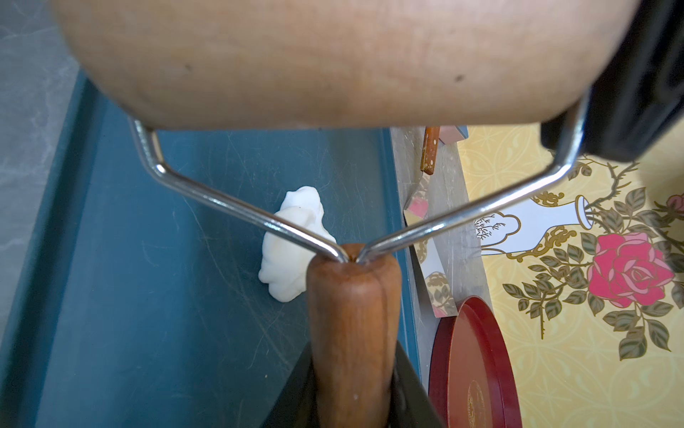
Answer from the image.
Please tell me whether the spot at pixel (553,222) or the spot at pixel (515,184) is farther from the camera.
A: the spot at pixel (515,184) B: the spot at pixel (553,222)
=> B
